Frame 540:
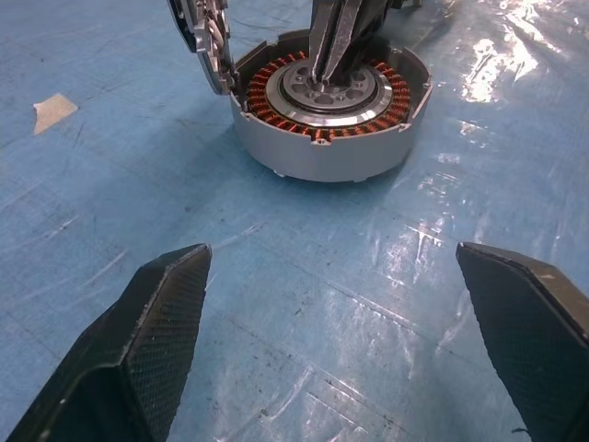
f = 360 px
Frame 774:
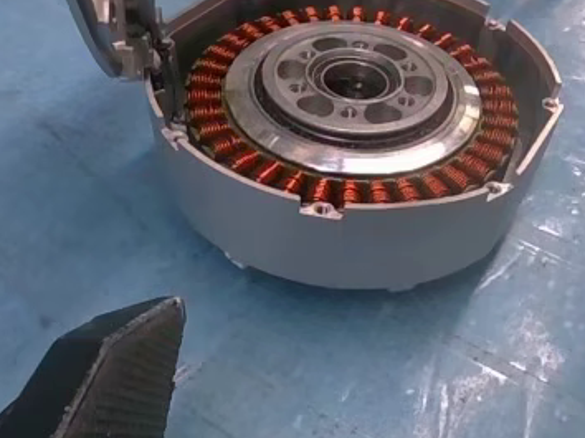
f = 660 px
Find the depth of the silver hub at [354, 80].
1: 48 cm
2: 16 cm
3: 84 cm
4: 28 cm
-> 2: 16 cm
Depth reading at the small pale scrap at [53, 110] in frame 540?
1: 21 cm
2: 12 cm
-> 1: 21 cm
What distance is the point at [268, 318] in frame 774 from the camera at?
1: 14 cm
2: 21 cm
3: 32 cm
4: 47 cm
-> 1: 14 cm
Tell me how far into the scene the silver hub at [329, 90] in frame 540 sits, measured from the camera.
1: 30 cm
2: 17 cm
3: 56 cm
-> 2: 17 cm
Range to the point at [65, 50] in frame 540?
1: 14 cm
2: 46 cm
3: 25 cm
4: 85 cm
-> 3: 25 cm
